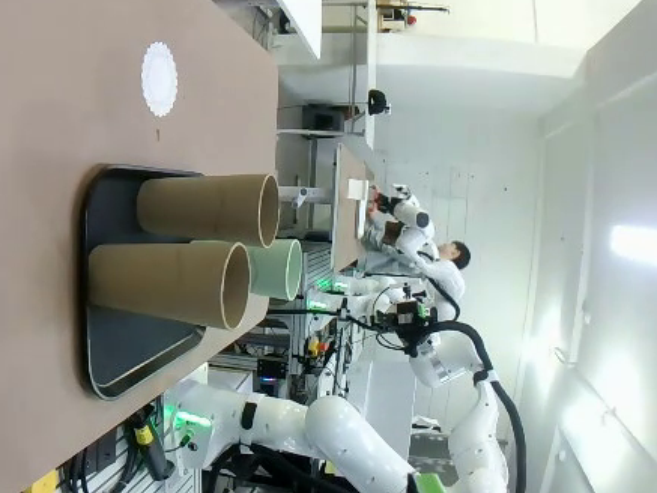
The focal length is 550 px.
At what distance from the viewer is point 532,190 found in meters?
5.539

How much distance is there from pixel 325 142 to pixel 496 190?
6.192 ft

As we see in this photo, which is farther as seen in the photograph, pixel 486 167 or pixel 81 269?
pixel 486 167

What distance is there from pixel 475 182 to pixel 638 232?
2.540m

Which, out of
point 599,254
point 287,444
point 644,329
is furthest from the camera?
point 599,254

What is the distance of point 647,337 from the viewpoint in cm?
301.6

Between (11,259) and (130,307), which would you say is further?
(130,307)

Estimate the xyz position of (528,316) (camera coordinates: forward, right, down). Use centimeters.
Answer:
(566.1, 219.4, 72.1)

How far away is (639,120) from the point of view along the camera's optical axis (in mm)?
3298

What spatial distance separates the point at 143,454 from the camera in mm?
908

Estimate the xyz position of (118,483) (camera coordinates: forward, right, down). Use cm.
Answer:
(85.1, -36.9, 41.8)

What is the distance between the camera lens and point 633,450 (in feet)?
9.378

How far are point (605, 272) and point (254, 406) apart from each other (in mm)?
3539

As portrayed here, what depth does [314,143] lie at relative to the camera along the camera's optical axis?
5361 millimetres

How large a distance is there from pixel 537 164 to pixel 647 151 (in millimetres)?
2328

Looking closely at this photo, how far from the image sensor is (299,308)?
244.6 cm

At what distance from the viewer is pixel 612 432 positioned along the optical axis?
3198 millimetres

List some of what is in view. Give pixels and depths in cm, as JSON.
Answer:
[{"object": "coaster", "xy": [161, 78], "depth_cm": 65.9}, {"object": "cups", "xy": [208, 209], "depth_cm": 59.2}]
